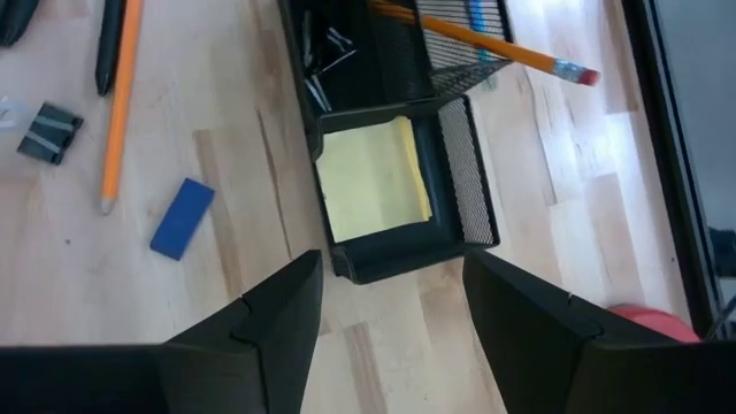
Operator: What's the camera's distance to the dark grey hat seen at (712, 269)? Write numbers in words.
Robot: can't see any dark grey hat
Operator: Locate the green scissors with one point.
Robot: green scissors not found
